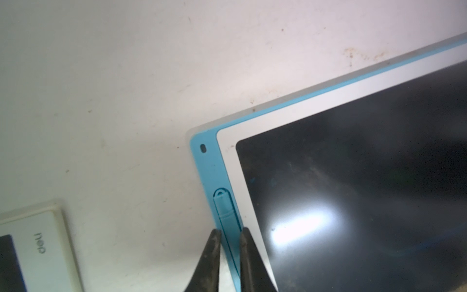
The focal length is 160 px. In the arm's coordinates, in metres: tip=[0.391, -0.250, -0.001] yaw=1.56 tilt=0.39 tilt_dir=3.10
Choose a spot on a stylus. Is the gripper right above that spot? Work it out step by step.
Stylus: at (224, 204)
Spot straight below the gripper: (230, 236)
Offset right in the image ≈ -0.004 m
Offset up in the image ≈ 0.022 m
Image right, in the arm's axes = (cos(yaw), sin(yaw)) = (cos(1.56), sin(1.56)) = (0.011, 1.000)
Image up, in the arm's axes = (-sin(yaw), cos(yaw)) = (-1.000, 0.011)
Move = offset right × image right + offset up × image up = -0.004 × (0.011, 1.000) + 0.022 × (-1.000, 0.011) = (-0.022, -0.004) m
New position = tip + move = (0.391, -0.250) + (-0.022, -0.004) = (0.369, -0.254) m
Length of the move = √((-0.022)² + (-0.004)²) = 0.022 m
Lined up (within 0.02 m)? 0.022 ≥ 0.02, so no
